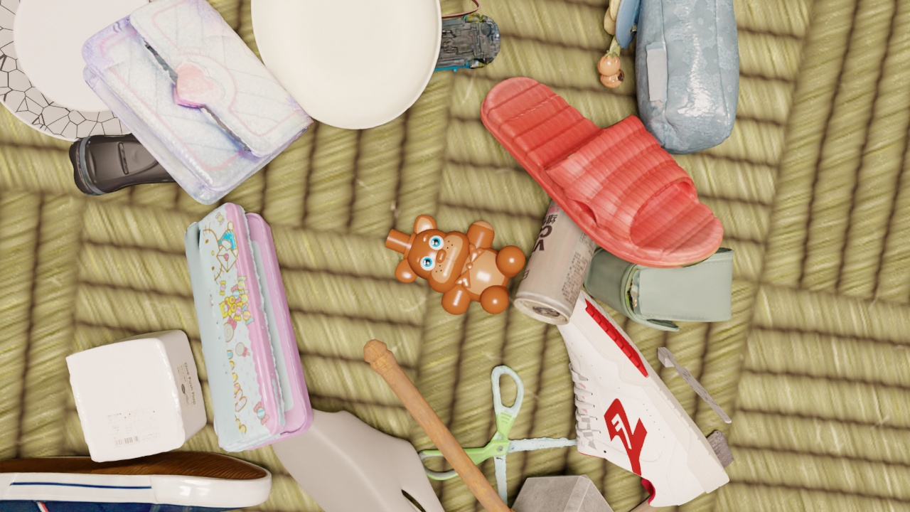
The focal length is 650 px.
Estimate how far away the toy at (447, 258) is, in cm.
61.6
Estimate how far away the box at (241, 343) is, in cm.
57.8
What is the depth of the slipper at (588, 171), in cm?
55.7
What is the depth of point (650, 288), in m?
0.56
